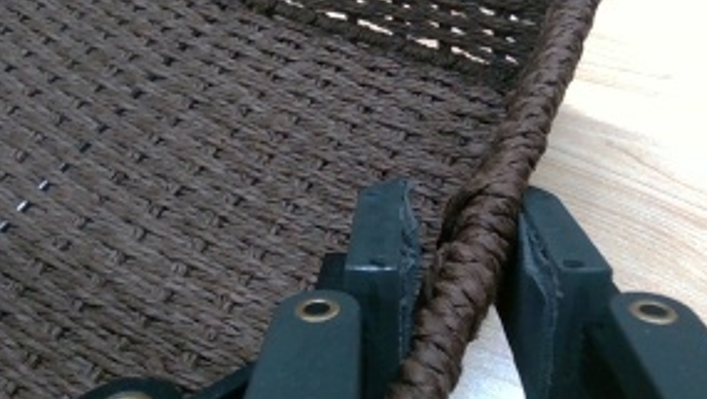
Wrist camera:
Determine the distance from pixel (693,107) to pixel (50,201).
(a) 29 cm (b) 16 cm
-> a
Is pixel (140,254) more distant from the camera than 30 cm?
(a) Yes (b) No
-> b
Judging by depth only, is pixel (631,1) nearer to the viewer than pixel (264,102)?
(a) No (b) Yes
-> a
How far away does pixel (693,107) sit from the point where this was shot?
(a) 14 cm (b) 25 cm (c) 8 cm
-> b
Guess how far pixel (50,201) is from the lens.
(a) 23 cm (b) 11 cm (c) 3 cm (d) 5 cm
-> a
